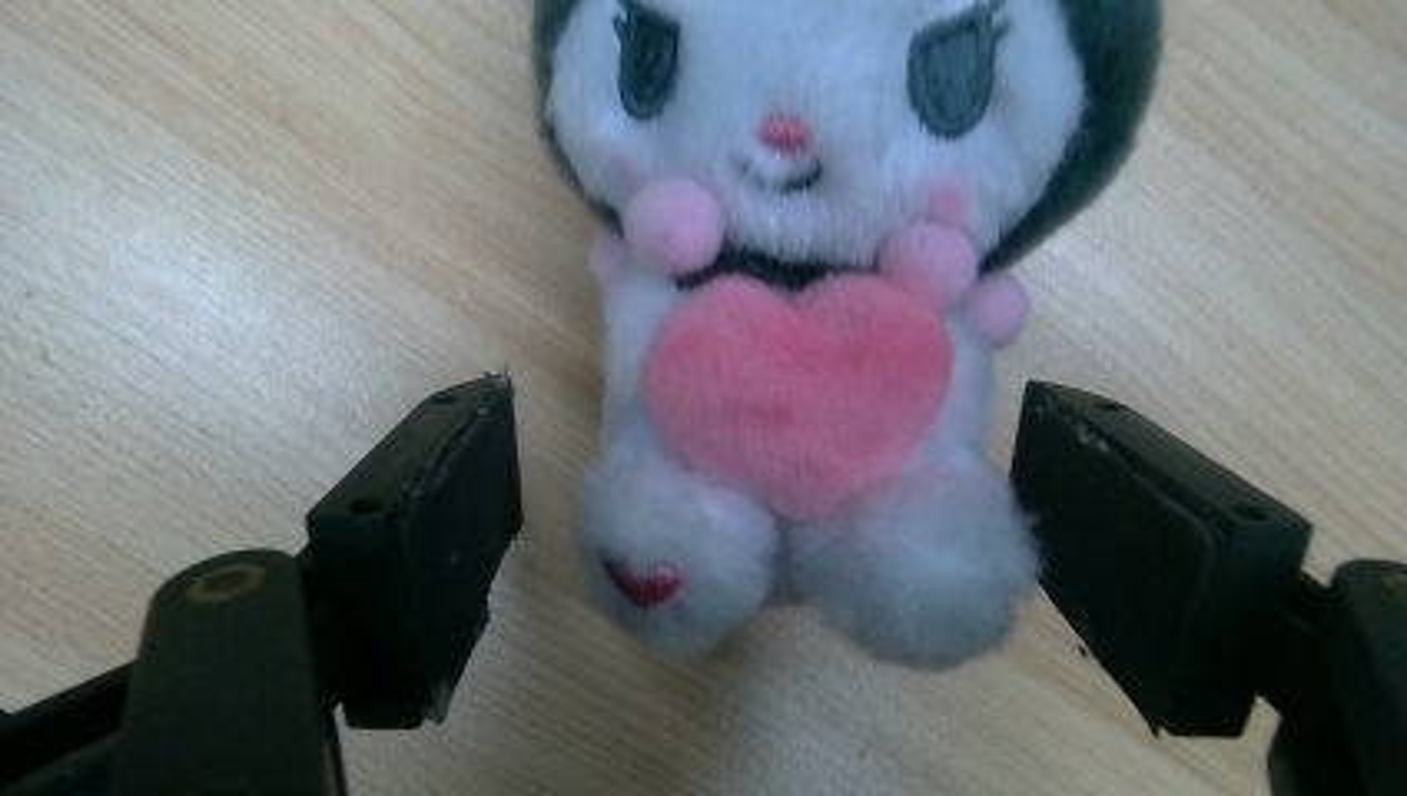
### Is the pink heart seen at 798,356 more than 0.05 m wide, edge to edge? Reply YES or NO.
NO

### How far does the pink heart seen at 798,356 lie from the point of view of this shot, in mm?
69 mm

